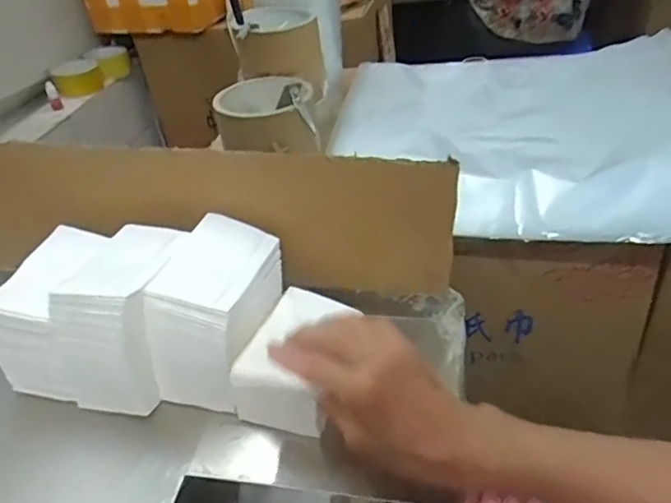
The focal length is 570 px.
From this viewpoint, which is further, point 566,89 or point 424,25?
point 424,25

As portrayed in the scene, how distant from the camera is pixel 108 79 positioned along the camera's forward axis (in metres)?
1.137

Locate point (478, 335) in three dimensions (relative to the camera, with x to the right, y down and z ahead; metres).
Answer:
(0.168, 0.099, 0.666)

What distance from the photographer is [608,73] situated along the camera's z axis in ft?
2.218

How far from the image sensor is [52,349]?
436 millimetres

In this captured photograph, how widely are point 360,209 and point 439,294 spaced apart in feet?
0.345

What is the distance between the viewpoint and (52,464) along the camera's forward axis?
44.7 cm

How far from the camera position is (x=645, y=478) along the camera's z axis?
1.062 feet

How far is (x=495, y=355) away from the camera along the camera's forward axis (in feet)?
2.213

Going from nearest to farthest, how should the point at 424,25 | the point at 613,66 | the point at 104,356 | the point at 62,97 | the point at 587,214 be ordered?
1. the point at 104,356
2. the point at 587,214
3. the point at 613,66
4. the point at 62,97
5. the point at 424,25

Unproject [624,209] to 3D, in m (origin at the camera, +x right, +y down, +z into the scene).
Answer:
(0.260, -0.038, 0.512)

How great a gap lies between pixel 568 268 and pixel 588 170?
4.10 inches

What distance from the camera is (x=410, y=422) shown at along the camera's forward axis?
333 millimetres

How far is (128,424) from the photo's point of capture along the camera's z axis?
0.462 meters

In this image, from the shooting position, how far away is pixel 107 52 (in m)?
1.178

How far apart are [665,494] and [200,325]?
30.7cm

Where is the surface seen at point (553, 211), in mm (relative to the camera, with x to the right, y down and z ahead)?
(198, -36, 517)

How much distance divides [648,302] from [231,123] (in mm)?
469

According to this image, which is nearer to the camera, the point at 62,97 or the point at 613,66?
the point at 613,66

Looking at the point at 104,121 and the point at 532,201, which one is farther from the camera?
the point at 104,121

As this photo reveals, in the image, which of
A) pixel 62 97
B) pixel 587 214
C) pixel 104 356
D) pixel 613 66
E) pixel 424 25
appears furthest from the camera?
pixel 424 25

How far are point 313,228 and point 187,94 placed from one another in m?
0.847

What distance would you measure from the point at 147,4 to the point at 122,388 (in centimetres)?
89.8
